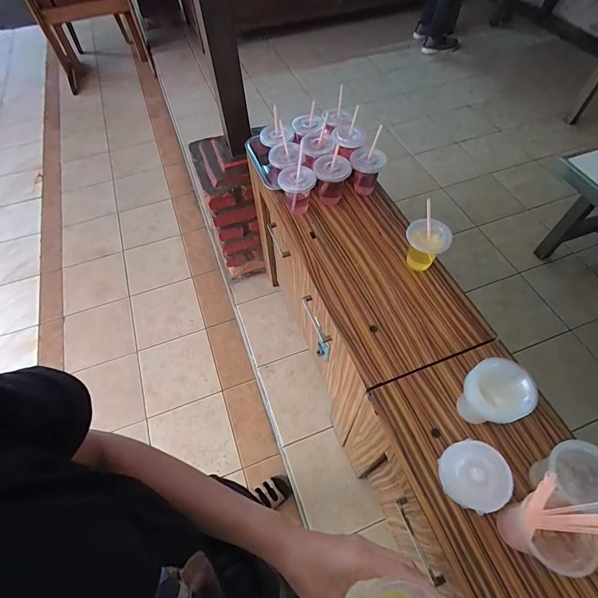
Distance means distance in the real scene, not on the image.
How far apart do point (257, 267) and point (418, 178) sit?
3.141 feet

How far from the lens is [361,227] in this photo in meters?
0.870

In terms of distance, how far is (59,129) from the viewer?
1.845 meters

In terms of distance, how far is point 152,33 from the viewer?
2075 millimetres

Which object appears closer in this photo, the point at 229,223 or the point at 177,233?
the point at 229,223

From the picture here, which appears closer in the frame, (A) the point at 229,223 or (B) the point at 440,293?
(B) the point at 440,293

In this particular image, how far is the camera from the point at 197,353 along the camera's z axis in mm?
1413

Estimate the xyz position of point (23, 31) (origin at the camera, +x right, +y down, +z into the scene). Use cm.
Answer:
(-139.0, -135.3, 175.8)

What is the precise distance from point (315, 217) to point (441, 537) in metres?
0.696

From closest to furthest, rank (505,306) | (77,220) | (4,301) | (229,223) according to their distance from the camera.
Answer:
(229,223), (505,306), (4,301), (77,220)

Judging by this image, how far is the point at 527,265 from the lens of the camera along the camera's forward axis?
1.549 meters

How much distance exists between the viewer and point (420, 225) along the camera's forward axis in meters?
0.743

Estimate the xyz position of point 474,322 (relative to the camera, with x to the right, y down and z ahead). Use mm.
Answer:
(363, 50, 719)

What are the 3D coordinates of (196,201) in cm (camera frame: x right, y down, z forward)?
(-53.3, -50.9, 181.7)

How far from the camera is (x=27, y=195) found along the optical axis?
1.733 meters

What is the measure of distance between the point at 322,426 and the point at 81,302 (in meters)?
1.164

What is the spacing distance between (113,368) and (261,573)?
125.1 centimetres

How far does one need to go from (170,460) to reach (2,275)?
1.692 m

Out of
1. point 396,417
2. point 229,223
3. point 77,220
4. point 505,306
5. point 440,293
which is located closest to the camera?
point 396,417

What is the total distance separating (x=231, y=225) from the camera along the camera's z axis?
1.220m

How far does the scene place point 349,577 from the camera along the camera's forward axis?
0.295 m

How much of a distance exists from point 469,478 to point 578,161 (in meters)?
1.220

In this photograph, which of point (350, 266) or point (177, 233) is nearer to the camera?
point (350, 266)
